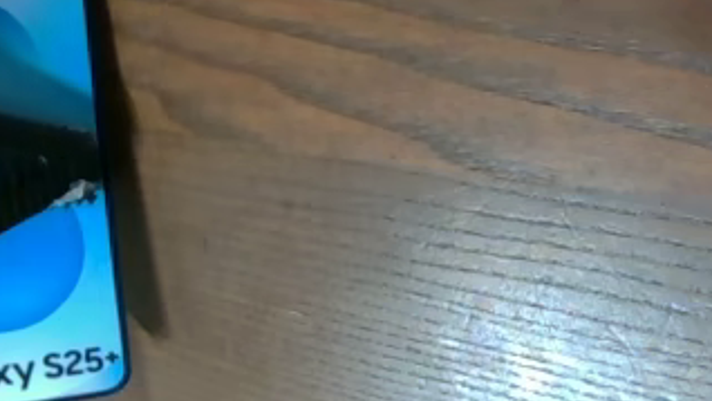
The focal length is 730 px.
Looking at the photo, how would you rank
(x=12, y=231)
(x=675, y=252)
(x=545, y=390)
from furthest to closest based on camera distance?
(x=12, y=231) → (x=545, y=390) → (x=675, y=252)

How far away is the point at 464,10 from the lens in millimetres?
183

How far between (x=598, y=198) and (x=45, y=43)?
17.0 cm

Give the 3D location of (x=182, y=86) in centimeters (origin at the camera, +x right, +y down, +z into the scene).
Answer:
(-5.4, -3.5, 23.1)

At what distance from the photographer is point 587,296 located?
0.184 m

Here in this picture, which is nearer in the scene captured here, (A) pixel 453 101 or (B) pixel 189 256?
(A) pixel 453 101

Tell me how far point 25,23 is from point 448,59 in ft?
0.429

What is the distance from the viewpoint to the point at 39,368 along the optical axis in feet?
0.775

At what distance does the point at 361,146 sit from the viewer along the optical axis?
0.206m

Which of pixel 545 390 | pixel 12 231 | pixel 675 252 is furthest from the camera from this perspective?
pixel 12 231

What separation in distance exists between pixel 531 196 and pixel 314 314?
0.266 ft

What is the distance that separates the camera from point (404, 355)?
0.215 metres

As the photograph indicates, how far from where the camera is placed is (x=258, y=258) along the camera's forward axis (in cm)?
23.3

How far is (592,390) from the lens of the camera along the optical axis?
0.189 m

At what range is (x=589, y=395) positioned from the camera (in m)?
0.190

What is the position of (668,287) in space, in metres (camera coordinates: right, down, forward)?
(0.076, 0.021, 0.174)

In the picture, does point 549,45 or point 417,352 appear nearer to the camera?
point 549,45

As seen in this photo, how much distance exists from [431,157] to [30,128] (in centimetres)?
12.1

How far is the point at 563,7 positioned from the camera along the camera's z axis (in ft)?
0.563

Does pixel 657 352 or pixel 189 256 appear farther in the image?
pixel 189 256

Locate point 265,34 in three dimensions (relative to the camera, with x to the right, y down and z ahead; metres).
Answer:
(-0.026, -0.046, 0.212)

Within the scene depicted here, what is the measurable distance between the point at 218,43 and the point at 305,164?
0.044 metres

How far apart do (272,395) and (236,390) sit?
0.016 meters
